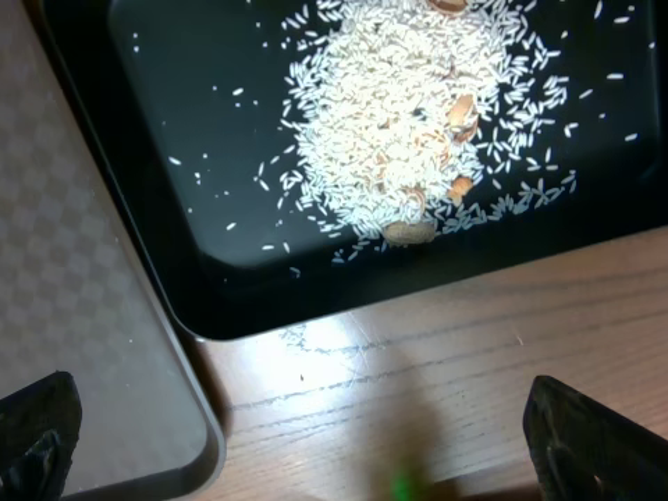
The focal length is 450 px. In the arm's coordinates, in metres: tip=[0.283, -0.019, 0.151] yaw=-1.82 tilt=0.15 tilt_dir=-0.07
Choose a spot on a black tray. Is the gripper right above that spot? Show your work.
Black tray: at (153, 113)
Going straight down, the gripper lands at: (305, 228)
Gap right in the picture ≈ -0.081 m
Gap up in the picture ≈ 0.061 m
Picture right, in the arm's axes = (cos(yaw), sin(yaw)) = (cos(-1.82), sin(-1.82)) = (-0.247, -0.969)
Picture up, in the arm's axes = (-sin(yaw), cos(yaw)) = (0.969, -0.247)
Move = gap right × picture right + gap up × picture up = -0.081 × (-0.247, -0.969) + 0.061 × (0.969, -0.247) = (0.079, 0.063) m
New position = tip + move = (0.283, -0.019) + (0.079, 0.063) = (0.362, 0.044) m
Length of the move = √(0.079² + 0.063²) = 0.101 m
Lined up (within 0.02 m)? 0.101 ≥ 0.02, so no
